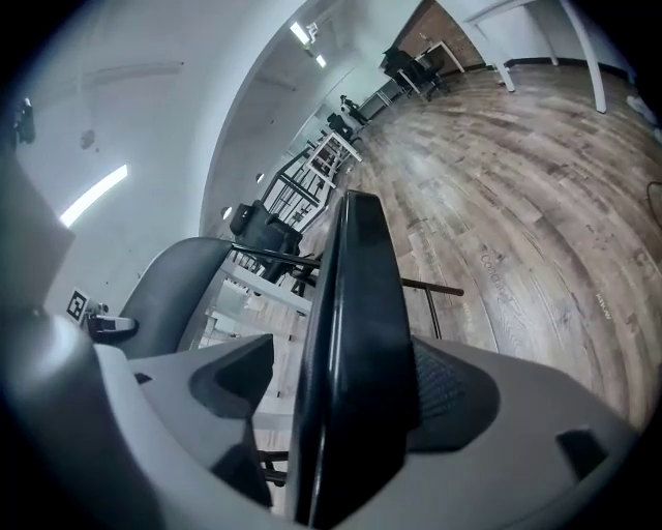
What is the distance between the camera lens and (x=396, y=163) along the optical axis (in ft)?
4.886

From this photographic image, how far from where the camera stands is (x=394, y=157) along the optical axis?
160.5cm

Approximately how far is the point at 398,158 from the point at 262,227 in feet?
5.481

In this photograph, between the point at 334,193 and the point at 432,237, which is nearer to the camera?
the point at 432,237

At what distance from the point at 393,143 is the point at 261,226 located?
2.140 metres

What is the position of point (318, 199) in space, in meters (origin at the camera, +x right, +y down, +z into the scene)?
(-0.316, -1.163, 2.847)

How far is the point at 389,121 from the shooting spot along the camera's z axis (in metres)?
2.807

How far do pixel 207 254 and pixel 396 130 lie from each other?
3077 mm

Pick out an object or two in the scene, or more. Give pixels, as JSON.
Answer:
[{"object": "seat", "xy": [357, 342]}]

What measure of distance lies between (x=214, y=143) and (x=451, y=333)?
3.569m

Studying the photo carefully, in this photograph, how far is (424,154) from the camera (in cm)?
115.4

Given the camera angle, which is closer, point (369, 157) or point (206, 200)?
point (369, 157)

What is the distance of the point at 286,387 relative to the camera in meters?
0.999

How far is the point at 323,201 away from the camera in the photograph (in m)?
2.792

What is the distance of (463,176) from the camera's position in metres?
0.721

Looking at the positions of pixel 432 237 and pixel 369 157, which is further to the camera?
pixel 369 157

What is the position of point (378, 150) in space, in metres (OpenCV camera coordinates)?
(0.717, -1.818, 2.229)

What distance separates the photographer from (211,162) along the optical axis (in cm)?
209.8
